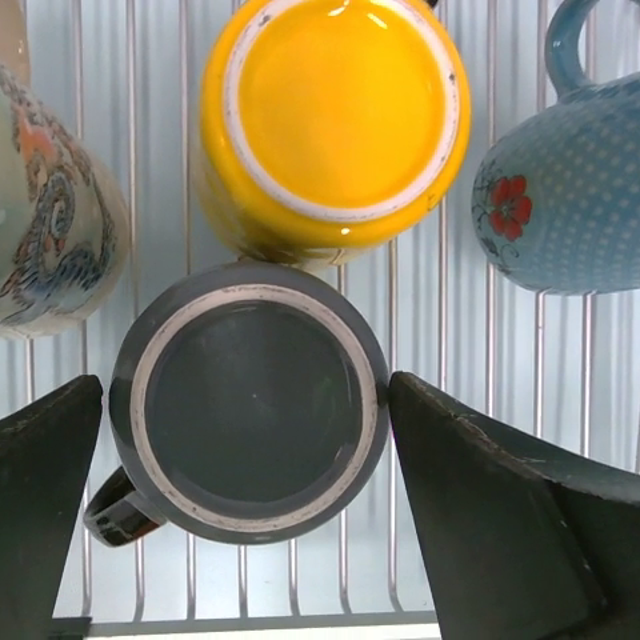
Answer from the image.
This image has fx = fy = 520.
Prompt: Sorting the dark grey cup @ (251, 400) and the light blue dotted cup @ (580, 202) by pixel x in descending order, which comes first, the dark grey cup @ (251, 400) or the light blue dotted cup @ (580, 202)?
Response: the light blue dotted cup

Prompt: If you crop this photo a little at a time from the bottom edge, which of the light blue dotted cup @ (580, 202) or the dark grey cup @ (251, 400) gets cut off first?
Response: the dark grey cup

